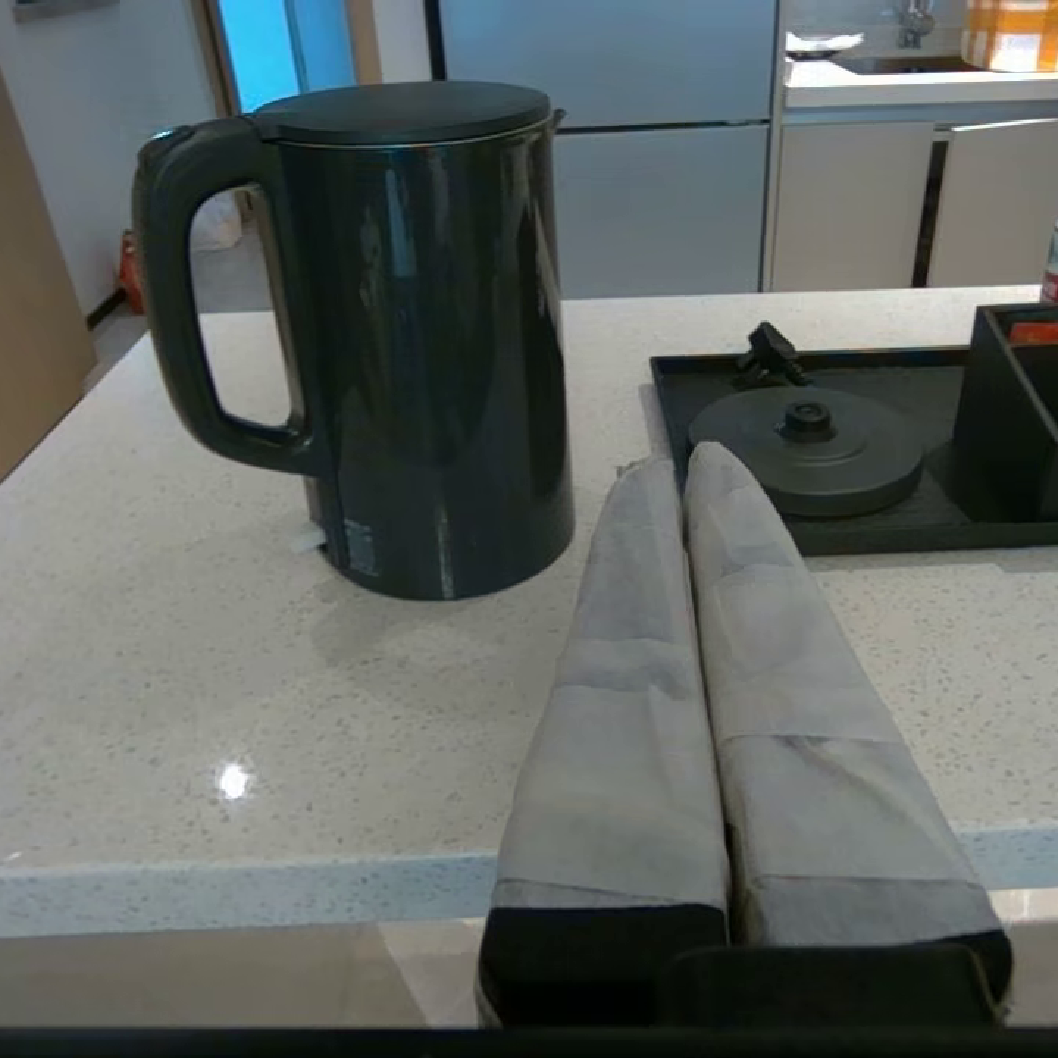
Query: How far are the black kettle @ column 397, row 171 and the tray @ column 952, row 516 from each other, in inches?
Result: Around 14.0 inches, point to point.
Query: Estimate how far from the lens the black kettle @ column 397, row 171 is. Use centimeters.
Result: Estimated at 38.7 centimeters.
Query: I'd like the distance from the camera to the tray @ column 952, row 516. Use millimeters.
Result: Looks like 553 millimeters.
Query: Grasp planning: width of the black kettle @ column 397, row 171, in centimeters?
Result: Around 17.9 centimeters across.
